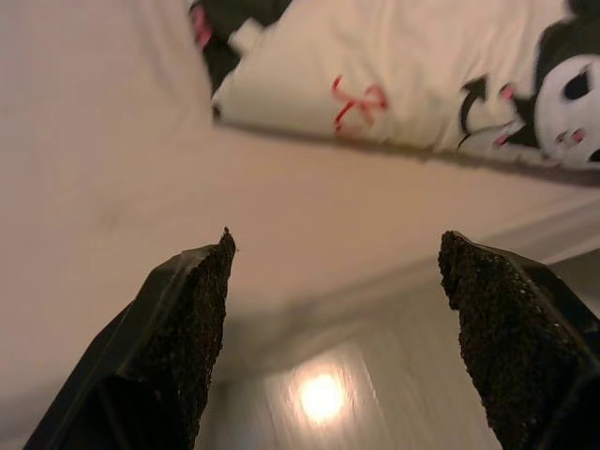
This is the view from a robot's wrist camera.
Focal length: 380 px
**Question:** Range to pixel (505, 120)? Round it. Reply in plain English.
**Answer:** Pixel (505, 120) lies at roughly 29 centimeters from the camera.

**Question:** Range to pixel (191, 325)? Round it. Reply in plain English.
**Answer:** Pixel (191, 325) lies at roughly 8 centimeters from the camera.

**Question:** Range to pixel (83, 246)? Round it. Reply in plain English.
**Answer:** Pixel (83, 246) lies at roughly 31 centimeters from the camera.

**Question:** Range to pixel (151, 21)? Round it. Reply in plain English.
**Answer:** Pixel (151, 21) lies at roughly 39 centimeters from the camera.

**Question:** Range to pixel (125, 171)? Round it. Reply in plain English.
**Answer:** Pixel (125, 171) lies at roughly 33 centimeters from the camera.

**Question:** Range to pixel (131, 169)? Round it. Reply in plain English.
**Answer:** Pixel (131, 169) lies at roughly 34 centimeters from the camera.

